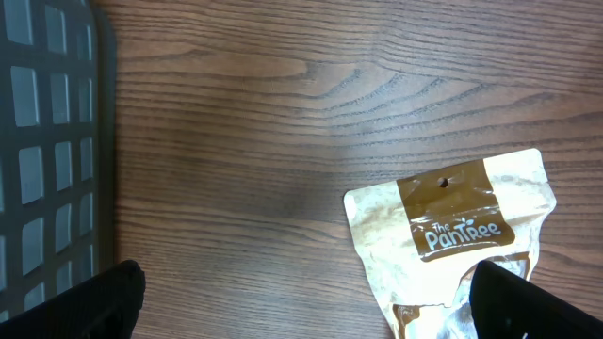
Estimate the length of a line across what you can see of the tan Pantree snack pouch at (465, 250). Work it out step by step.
Real span ≈ 14.6 cm
Opposite edges: (367, 275), (538, 233)
Span in the image = √((538 − 367)² + (275 − 233)²) = 176 px
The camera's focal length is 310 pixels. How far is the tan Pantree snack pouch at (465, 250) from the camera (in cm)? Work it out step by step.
Distance = focal length × real span ÷ span in the image = 310 × 14.6 ÷ 176 = 25.7 cm
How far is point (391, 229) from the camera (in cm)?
25.1
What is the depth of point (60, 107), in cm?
16.1
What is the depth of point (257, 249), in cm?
25.5
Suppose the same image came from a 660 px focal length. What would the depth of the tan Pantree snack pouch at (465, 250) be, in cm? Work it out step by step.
Distance = focal length × real span ÷ span in the image = 660 × 14.6 ÷ 176 = 54.8 cm
